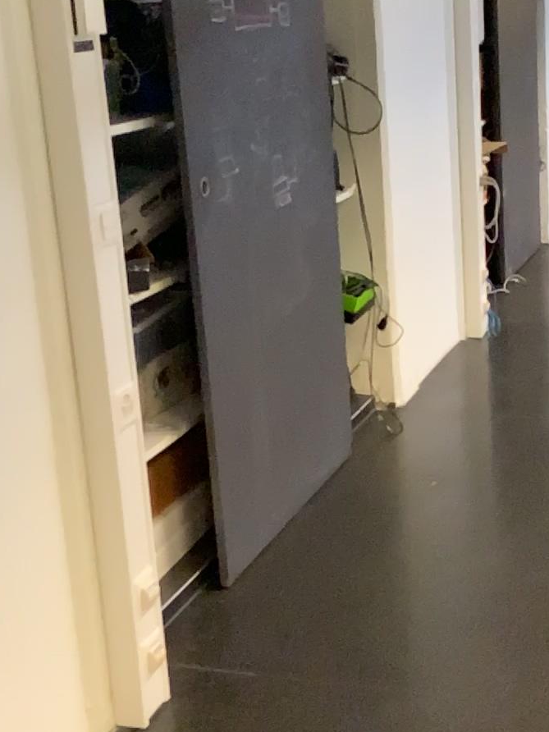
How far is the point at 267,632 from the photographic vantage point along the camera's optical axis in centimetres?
321

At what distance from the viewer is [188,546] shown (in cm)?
338

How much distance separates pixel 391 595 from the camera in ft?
11.0

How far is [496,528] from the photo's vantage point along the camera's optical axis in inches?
146

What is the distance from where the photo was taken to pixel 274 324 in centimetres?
379

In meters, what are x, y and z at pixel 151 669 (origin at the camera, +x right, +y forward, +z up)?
(-0.27, 2.87, -0.66)

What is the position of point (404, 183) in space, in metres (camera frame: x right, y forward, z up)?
(0.48, 4.83, 0.68)

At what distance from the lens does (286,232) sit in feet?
12.7

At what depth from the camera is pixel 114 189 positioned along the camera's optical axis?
338 cm

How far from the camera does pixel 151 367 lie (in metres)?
3.35

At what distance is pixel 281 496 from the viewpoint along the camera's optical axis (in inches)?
153
